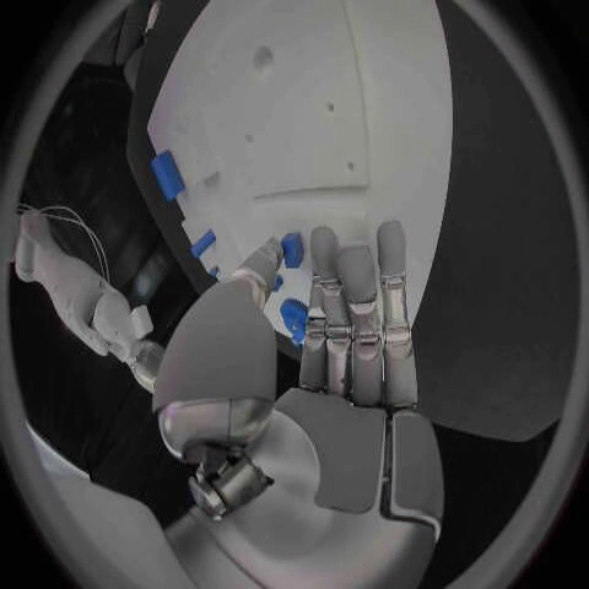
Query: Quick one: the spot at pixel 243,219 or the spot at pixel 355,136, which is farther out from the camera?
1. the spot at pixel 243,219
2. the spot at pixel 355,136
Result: 1
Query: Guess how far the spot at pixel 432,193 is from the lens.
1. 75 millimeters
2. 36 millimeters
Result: 1
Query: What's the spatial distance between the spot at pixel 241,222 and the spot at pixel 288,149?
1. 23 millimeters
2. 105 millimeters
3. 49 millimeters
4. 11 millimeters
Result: 2
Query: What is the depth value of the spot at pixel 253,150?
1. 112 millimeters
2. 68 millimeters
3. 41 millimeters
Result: 1
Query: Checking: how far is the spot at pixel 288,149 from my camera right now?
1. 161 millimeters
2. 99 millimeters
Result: 2
